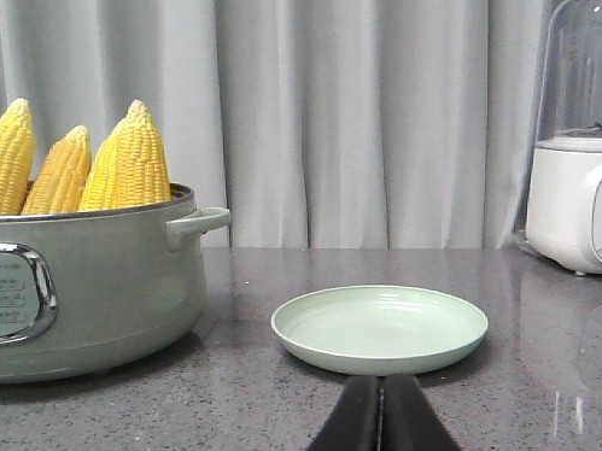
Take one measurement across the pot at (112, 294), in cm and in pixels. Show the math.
True span ≈ 11.9 cm
Endpoints: (97, 211), (125, 361)
Span in pixels = √((125 − 97)² + (361 − 211)²) = 153 px
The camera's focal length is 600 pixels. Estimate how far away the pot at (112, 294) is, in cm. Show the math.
Distance = focal length × true span / span in pixels = 600 × 11.9 / 153 = 46.7 cm
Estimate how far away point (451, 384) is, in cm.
47.7
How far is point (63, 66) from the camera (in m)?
0.879
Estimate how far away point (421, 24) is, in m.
0.889
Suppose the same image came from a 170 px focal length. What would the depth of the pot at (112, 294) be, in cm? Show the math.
Distance = focal length × true span / span in pixels = 170 × 11.9 / 153 = 13.2 cm
